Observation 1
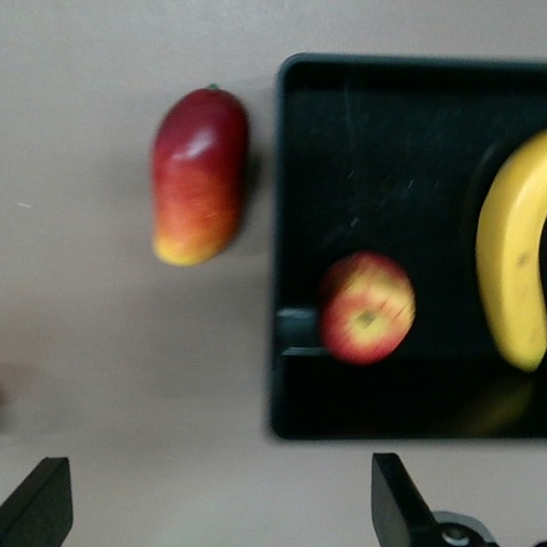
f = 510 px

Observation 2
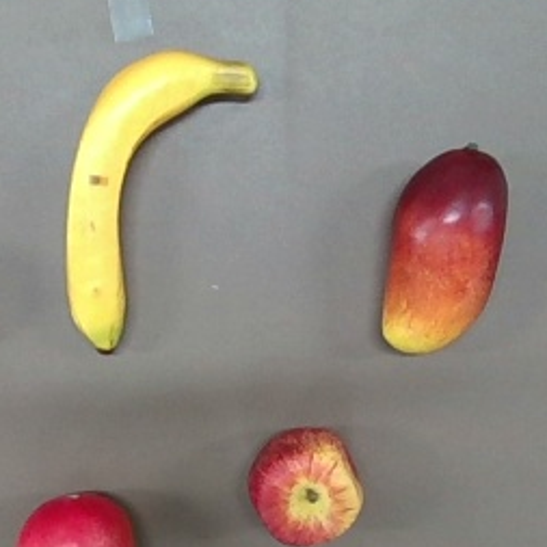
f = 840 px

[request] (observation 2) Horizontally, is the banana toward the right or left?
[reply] left
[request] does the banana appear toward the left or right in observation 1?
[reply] right
